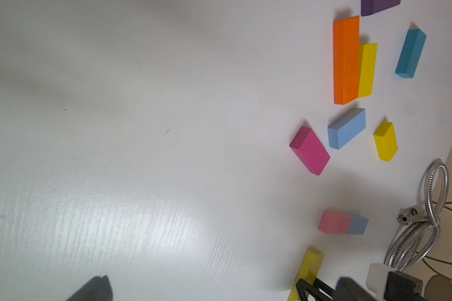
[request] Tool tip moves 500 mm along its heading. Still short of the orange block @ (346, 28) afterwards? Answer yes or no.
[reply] No.
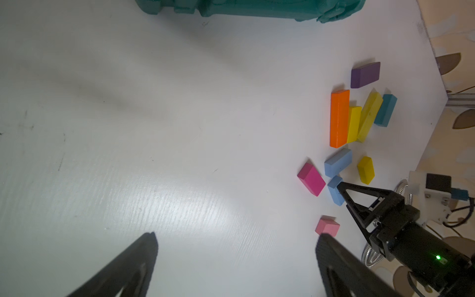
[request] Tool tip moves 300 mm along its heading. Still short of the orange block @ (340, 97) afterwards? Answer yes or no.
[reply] No.
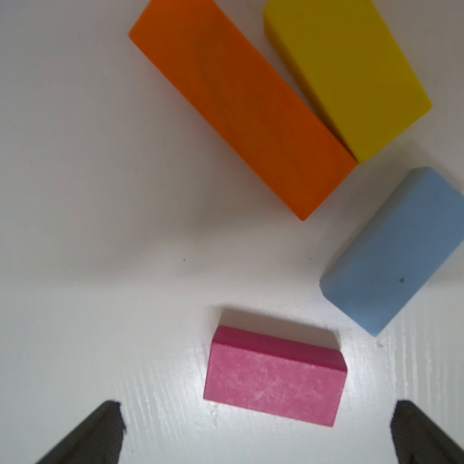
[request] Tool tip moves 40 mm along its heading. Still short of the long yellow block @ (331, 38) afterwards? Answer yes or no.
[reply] Yes.
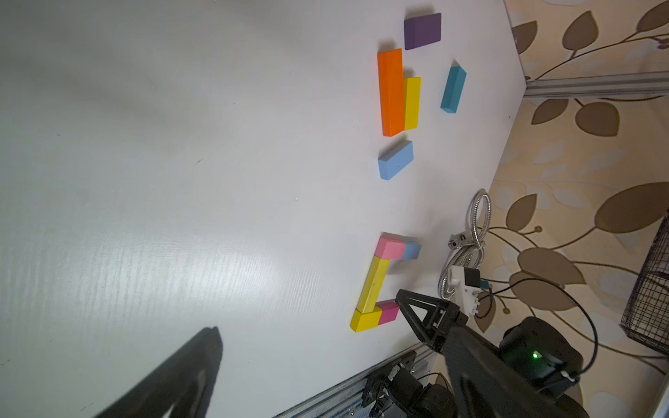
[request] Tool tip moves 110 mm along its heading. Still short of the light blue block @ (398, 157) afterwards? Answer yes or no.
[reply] Yes.
